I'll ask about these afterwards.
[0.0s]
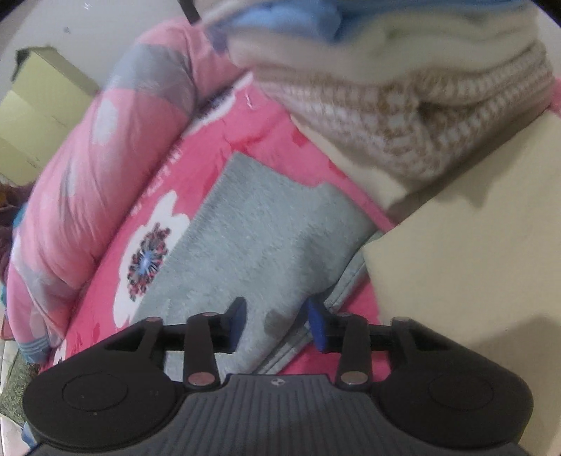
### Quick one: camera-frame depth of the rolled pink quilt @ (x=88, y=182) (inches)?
18

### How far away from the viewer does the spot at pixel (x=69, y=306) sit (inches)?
22

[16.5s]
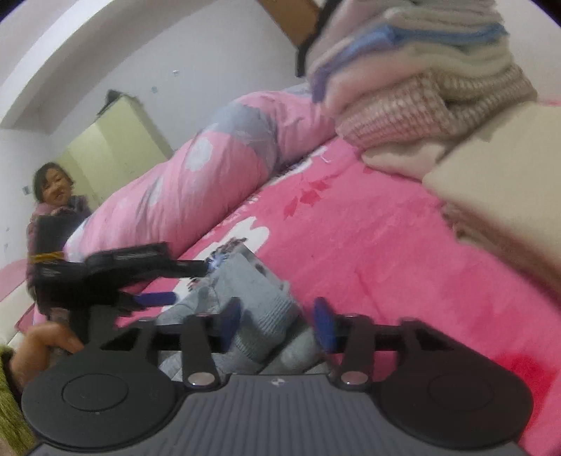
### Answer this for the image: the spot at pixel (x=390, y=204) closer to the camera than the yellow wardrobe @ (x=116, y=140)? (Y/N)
Y

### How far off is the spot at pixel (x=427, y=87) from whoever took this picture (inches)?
7

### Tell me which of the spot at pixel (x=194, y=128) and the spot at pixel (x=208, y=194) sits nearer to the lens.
spot at pixel (x=208, y=194)

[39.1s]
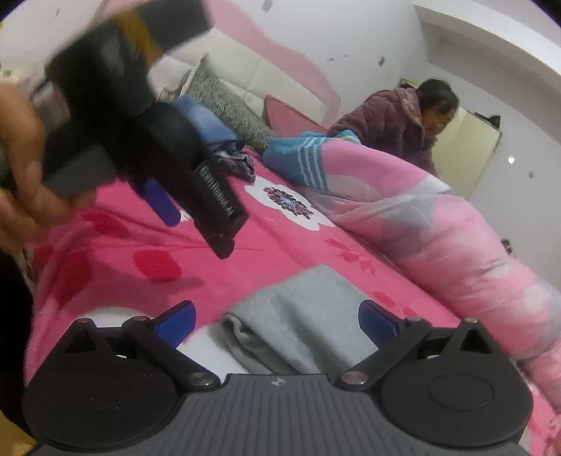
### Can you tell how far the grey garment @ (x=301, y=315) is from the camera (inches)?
8

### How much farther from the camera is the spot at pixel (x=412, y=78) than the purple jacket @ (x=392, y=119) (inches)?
45

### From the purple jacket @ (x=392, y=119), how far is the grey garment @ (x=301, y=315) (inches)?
34

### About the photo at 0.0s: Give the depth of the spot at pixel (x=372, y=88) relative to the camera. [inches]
4

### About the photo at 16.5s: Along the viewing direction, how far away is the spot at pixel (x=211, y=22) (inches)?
75

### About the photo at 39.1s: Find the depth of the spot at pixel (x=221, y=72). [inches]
36

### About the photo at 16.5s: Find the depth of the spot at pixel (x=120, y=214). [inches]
24

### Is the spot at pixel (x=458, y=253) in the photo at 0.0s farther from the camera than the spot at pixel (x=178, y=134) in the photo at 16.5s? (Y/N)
N

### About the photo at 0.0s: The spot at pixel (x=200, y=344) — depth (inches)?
3

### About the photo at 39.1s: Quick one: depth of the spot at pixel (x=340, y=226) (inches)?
27

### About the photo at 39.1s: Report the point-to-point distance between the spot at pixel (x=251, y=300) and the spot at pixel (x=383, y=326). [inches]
5

